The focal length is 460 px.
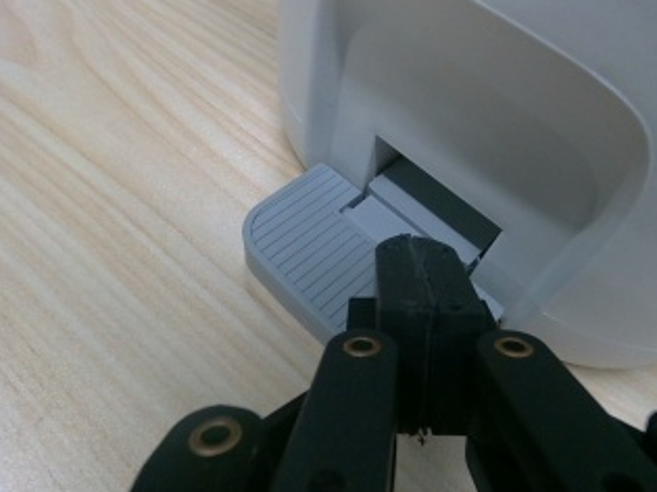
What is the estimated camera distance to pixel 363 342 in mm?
72

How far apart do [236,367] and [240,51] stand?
0.134 meters

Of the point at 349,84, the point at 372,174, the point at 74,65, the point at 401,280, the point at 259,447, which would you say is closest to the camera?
the point at 259,447

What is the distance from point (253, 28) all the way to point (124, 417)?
0.535 ft

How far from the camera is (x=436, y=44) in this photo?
0.265 ft

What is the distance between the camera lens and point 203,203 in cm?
13.9

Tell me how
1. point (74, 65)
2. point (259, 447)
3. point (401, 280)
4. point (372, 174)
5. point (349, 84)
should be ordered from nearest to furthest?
1. point (259, 447)
2. point (401, 280)
3. point (349, 84)
4. point (372, 174)
5. point (74, 65)

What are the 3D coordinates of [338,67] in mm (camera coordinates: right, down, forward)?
(3, -42, 107)

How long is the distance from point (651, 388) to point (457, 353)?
8.5 centimetres

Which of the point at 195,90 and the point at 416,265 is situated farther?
the point at 195,90

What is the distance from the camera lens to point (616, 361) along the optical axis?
0.359 feet

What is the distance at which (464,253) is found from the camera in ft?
0.356

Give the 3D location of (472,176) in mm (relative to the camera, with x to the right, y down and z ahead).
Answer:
(32, -15, 97)

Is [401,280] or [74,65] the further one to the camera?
[74,65]

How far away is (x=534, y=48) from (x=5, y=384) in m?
0.123

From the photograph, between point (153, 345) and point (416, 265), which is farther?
point (153, 345)

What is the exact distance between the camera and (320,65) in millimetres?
109

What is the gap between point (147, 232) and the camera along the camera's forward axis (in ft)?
0.430

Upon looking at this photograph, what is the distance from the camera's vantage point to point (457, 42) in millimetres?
76

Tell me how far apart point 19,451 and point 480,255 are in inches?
4.12

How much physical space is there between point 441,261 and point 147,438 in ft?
0.239

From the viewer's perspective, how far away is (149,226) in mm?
133

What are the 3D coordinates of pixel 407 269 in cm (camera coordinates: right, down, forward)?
(1.6, 0.5, 8.7)
